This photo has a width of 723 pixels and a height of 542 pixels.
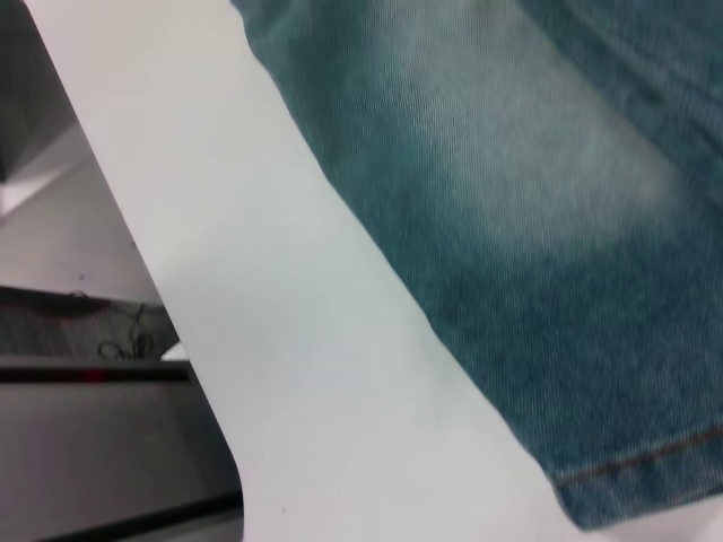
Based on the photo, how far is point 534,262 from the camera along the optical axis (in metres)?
0.24

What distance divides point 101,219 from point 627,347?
0.72 m

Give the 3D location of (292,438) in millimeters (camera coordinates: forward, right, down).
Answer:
(279, -31, 68)

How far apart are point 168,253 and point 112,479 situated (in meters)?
0.32

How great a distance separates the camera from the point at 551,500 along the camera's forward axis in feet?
0.76

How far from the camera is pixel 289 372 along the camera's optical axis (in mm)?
283

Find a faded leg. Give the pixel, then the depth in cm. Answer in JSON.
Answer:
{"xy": [508, 169], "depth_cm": 24.9}

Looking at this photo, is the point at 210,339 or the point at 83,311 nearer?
the point at 210,339

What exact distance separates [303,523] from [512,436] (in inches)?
3.65

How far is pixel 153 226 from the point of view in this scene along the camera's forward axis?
328 mm

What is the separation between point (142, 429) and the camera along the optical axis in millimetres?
626

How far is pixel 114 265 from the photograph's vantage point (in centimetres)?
90.8

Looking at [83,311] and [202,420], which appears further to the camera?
[83,311]

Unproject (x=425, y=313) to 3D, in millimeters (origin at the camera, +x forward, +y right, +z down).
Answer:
(254, 21, 15)

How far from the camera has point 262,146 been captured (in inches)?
12.01

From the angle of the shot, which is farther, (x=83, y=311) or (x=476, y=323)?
(x=83, y=311)

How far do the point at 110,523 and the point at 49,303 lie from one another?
90.9 cm

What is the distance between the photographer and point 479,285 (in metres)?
0.25
